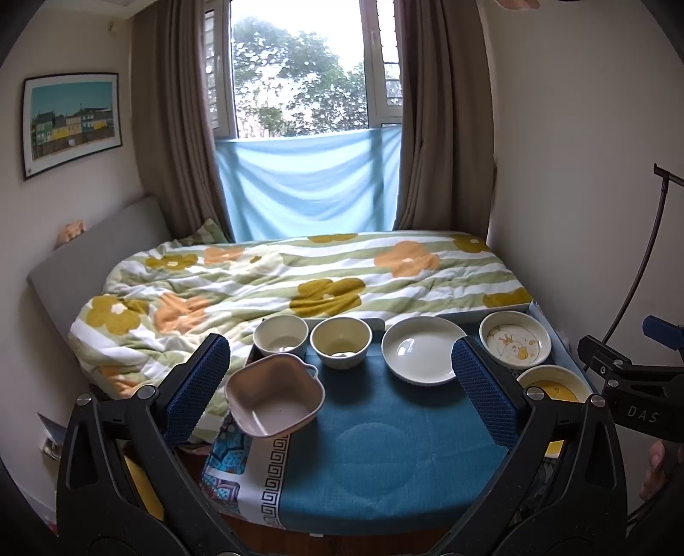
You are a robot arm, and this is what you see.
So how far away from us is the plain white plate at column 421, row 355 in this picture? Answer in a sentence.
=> The depth of the plain white plate at column 421, row 355 is 483 mm.
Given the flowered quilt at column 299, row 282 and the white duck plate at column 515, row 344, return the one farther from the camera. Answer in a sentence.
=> In this photo, of the flowered quilt at column 299, row 282 and the white duck plate at column 515, row 344, the more distant one is the flowered quilt.
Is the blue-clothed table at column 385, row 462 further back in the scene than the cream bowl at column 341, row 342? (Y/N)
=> N.
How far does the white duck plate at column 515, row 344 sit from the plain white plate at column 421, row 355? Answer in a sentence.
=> The estimated distance from the white duck plate at column 515, row 344 to the plain white plate at column 421, row 355 is 218 mm.
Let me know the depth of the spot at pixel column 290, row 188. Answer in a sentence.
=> The z-distance from the camera to the spot at pixel column 290, row 188 is 1602 mm.
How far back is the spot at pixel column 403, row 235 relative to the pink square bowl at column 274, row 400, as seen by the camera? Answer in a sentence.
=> The difference in camera distance, the spot at pixel column 403, row 235 minus the pink square bowl at column 274, row 400, is 937 mm.
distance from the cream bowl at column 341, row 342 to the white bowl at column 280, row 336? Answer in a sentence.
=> The real-world distance between the cream bowl at column 341, row 342 and the white bowl at column 280, row 336 is approximately 131 mm.
